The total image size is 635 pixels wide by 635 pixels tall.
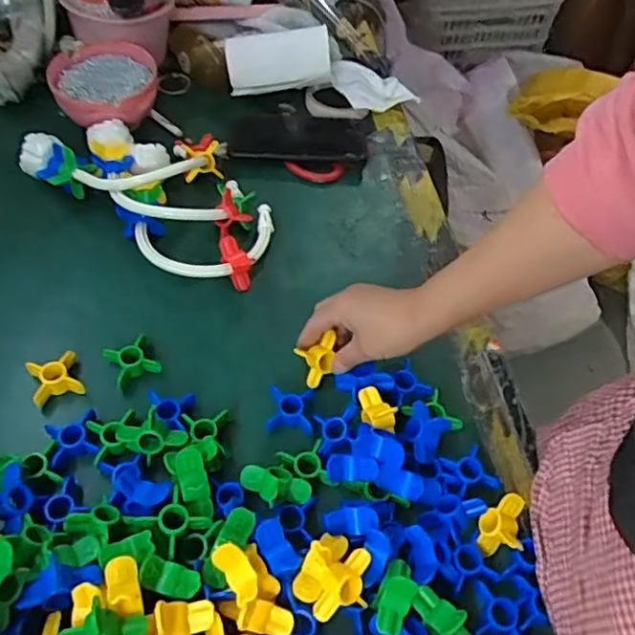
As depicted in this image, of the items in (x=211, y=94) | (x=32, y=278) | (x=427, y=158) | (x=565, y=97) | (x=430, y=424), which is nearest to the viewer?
(x=430, y=424)

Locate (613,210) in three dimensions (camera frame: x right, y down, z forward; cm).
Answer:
(16.8, -6.1, 35.4)

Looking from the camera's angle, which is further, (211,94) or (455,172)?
(455,172)

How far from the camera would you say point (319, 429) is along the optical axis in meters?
0.538

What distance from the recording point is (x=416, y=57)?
1275mm

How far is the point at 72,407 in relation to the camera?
1.787ft

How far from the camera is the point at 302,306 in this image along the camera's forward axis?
2.074ft

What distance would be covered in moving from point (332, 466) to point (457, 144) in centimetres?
91.6

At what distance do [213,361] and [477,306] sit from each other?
10.07 inches

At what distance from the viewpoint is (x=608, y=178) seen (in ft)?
1.154

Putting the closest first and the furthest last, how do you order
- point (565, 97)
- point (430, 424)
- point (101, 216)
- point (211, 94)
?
1. point (430, 424)
2. point (101, 216)
3. point (211, 94)
4. point (565, 97)

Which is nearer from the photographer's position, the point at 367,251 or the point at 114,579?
the point at 114,579

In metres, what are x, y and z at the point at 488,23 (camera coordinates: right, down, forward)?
(0.447, -0.769, 1.630)

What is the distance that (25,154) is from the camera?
2.097 ft

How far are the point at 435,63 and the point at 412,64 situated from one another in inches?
3.01

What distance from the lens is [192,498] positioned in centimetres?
46.8

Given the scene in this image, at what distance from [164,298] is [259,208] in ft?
0.451

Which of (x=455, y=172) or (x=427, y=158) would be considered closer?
(x=427, y=158)

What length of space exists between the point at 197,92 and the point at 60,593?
1.892 ft

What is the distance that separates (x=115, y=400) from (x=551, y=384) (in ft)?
3.630

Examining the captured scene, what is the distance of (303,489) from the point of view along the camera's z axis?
491mm

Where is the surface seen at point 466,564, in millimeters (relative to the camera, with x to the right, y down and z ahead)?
(115, 190, 480)

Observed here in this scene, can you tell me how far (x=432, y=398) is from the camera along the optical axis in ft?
1.810
